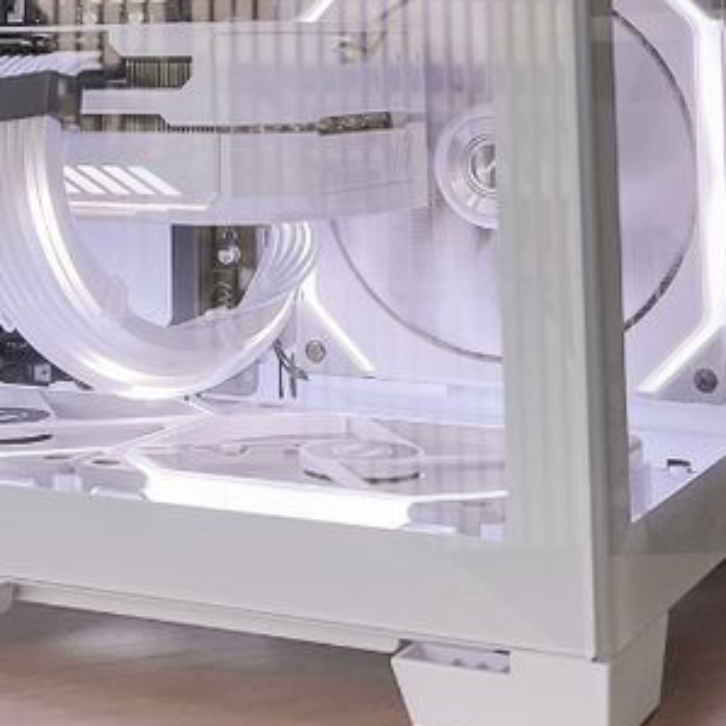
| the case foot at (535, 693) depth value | 733 mm |
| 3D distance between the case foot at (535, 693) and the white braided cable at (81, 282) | 183 mm |
